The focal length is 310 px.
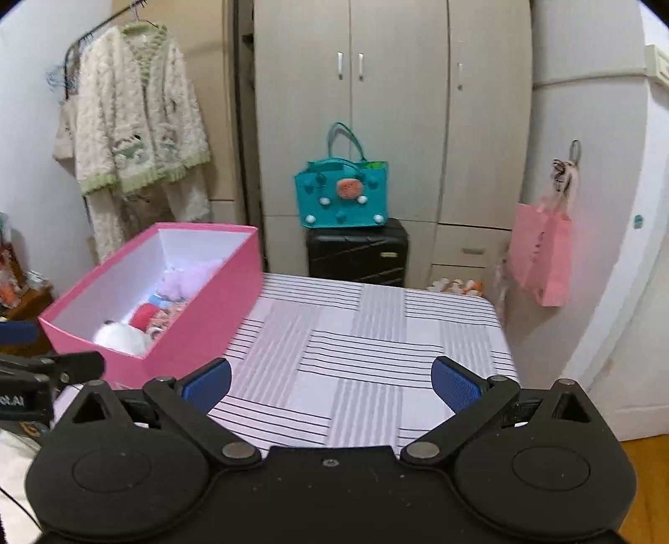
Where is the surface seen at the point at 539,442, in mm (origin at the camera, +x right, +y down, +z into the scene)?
(46, 33, 51)

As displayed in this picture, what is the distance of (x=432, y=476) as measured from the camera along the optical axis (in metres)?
0.049

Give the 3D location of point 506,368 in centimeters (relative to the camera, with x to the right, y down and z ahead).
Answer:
(23.8, 10.2, 36.1)

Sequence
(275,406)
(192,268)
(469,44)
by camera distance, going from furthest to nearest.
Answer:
1. (469,44)
2. (192,268)
3. (275,406)

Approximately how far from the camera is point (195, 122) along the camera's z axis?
1.017 metres

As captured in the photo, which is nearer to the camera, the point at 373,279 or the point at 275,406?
the point at 275,406

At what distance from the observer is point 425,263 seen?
4.234 feet

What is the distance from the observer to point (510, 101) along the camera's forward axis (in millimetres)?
861

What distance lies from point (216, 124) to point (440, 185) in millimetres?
962

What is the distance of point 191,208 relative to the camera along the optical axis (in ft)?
4.145

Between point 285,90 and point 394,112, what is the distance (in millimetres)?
402

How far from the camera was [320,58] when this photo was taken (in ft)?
2.878

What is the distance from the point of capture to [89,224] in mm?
1267

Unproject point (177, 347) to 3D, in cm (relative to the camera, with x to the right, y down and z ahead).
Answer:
(-14.7, 5.4, 27.1)

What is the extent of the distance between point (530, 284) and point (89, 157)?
1452 millimetres

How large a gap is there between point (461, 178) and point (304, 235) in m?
0.674

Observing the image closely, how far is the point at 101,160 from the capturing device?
2.359ft

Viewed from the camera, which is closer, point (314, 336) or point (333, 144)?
point (314, 336)

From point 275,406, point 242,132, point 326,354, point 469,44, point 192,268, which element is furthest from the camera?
point 242,132

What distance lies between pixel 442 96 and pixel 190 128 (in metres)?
0.960

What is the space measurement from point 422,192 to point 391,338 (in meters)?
0.877

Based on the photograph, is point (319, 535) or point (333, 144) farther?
point (333, 144)

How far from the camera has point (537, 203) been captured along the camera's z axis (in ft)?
3.075
